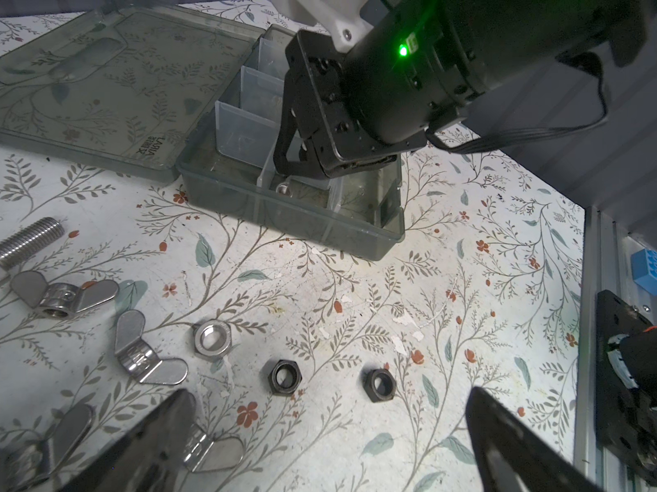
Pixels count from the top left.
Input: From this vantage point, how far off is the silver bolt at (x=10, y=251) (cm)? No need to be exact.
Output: 18 centimeters
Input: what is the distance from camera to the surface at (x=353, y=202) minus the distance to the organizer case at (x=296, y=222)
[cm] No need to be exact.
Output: 7 centimeters
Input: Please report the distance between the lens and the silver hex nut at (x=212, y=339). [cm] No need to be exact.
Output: 19 centimeters
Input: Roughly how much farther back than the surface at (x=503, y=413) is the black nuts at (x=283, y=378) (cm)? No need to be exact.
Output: 12 centimeters
